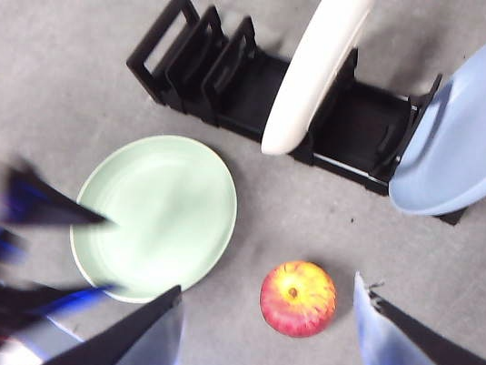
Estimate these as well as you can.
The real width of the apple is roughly 2.7 in.
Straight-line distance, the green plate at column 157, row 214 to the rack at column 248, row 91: 7.5 in.
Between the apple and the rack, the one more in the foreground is the apple.
